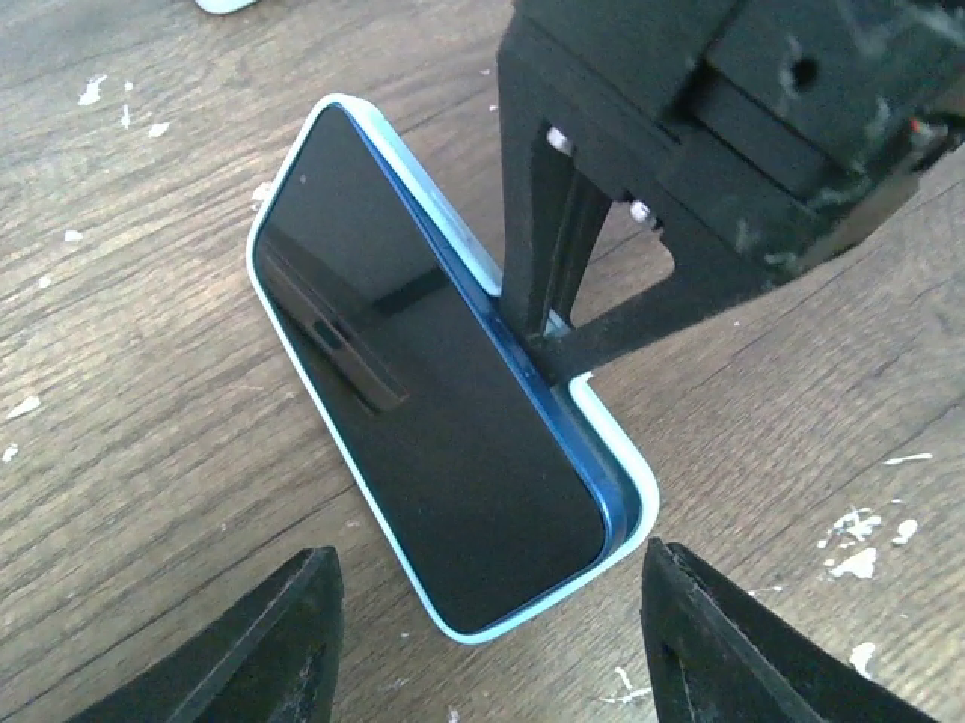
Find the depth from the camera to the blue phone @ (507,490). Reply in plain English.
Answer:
The blue phone appears at a camera distance of 5.7 in.
